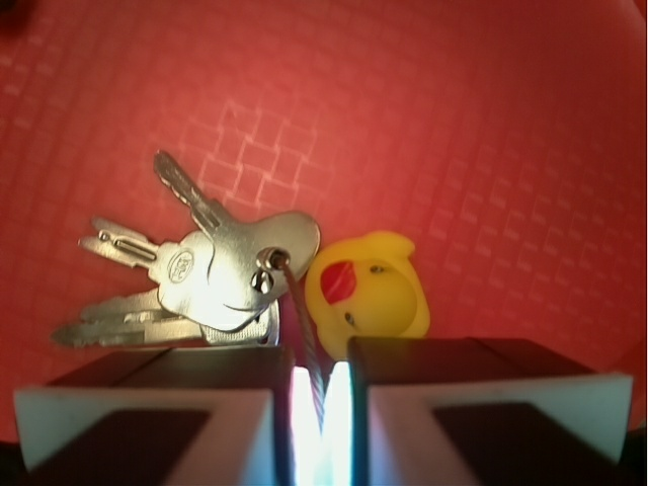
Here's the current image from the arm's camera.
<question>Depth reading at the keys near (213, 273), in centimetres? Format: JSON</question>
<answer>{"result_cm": 9.9}</answer>
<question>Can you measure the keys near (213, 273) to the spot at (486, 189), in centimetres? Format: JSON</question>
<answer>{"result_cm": 9.3}</answer>
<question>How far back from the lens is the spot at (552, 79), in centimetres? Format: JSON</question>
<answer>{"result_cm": 11.4}</answer>
